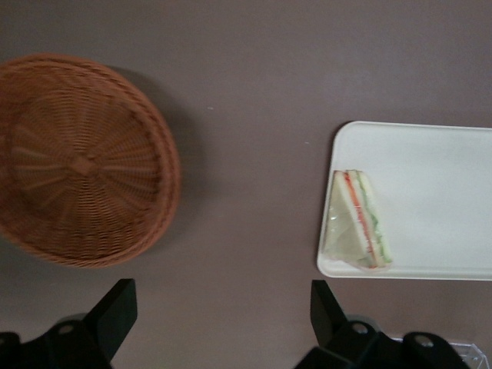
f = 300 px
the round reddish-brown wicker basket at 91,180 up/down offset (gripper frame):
up by 2 centimeters
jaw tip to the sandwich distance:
31 centimeters
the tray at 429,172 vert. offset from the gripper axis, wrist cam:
up by 3 centimeters
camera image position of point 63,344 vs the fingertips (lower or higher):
lower
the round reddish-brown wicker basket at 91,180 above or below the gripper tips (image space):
above
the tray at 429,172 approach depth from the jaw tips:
31 centimeters
